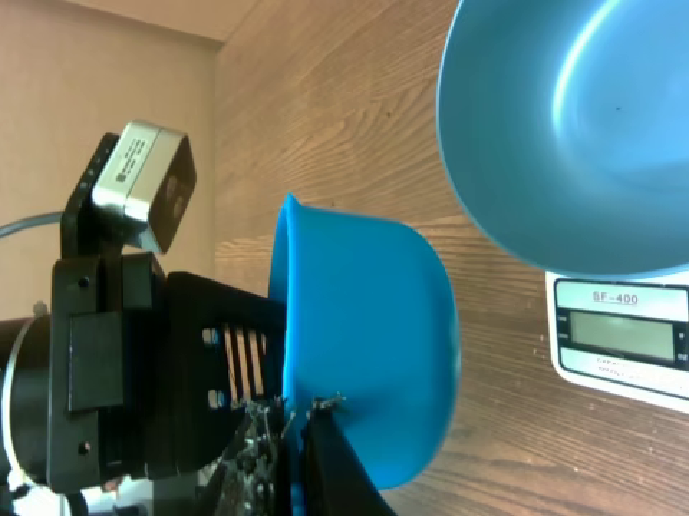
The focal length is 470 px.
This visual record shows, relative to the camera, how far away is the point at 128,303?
0.134 m

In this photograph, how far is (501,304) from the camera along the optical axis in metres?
0.341

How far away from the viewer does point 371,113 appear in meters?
0.467

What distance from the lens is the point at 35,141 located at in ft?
2.322

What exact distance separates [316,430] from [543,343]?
0.897ft

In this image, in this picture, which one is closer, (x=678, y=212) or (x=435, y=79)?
(x=678, y=212)

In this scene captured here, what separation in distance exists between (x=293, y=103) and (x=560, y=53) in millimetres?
414

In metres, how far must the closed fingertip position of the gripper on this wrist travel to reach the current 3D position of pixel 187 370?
0.066

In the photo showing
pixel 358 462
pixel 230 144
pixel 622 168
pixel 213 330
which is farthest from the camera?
pixel 230 144

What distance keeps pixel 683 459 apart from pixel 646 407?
0.089ft

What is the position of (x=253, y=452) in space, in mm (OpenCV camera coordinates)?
(-14, 29, 69)

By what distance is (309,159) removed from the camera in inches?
22.49

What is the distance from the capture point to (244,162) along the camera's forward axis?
751 mm

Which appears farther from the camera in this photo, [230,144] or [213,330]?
[230,144]

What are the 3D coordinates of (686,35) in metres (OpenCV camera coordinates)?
(0.147, -0.097, 0.214)

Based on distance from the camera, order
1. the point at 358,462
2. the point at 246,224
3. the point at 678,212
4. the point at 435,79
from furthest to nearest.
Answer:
the point at 246,224 → the point at 435,79 → the point at 678,212 → the point at 358,462

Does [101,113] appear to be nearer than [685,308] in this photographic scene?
No

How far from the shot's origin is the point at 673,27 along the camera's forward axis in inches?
8.53

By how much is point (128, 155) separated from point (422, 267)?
0.121 metres

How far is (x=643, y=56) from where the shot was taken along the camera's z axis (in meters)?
0.227

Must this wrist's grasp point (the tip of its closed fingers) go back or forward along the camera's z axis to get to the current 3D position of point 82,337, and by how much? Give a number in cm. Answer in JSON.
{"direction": "forward", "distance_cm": 2.8}

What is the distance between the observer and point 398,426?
0.354 ft

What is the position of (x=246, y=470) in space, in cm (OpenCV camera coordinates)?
(-1.4, 3.0, 6.4)

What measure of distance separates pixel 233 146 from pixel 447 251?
531mm

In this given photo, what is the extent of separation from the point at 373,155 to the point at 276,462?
0.419 m

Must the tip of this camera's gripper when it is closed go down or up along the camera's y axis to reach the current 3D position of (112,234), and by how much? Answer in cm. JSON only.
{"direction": "up", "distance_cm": 4.4}

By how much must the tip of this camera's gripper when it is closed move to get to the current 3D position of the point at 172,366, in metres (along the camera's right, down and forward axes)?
(-0.047, 0.001, 0.051)
